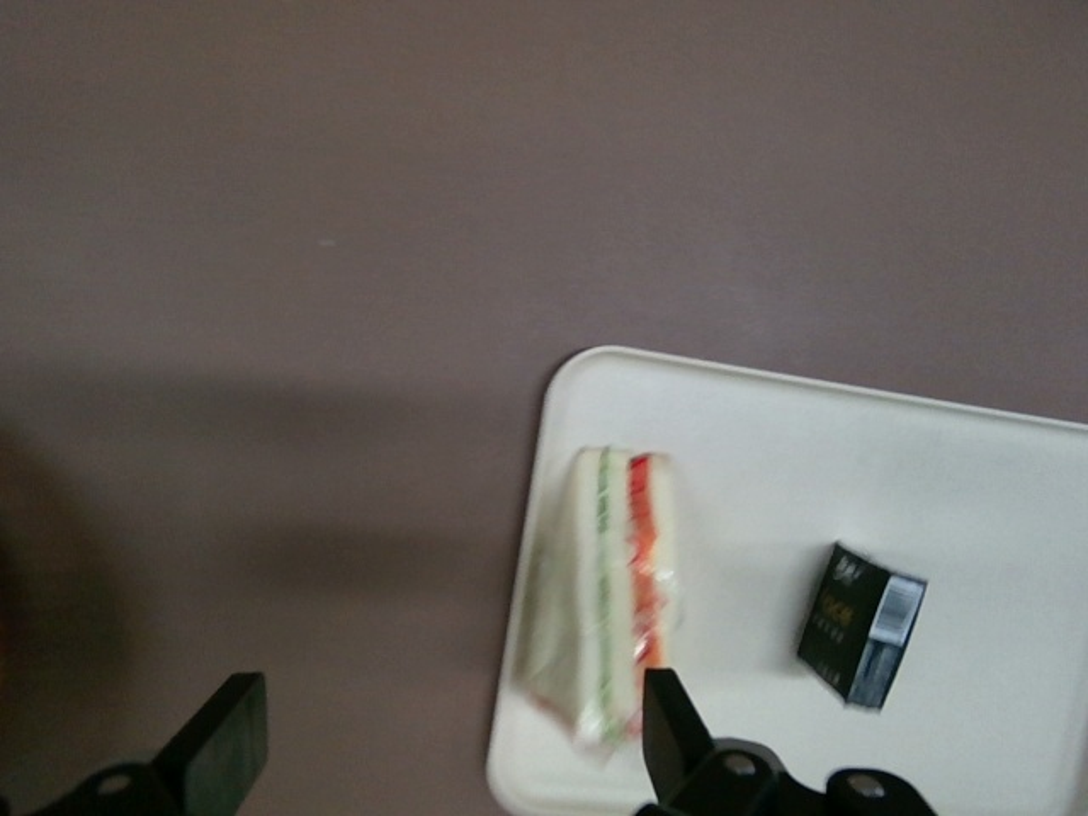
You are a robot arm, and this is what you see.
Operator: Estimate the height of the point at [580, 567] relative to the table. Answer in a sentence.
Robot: Its height is 5.3 centimeters.
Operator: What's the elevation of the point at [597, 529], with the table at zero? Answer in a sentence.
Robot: It's 4.0 centimeters up.
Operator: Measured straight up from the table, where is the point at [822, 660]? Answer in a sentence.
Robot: It's 2.6 centimeters up.
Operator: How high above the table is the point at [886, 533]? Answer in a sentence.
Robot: It's 0.0 centimeters up.
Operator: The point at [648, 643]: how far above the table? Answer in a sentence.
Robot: Its height is 8.0 centimeters.
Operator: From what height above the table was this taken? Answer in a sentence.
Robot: It's 35.5 centimeters up.
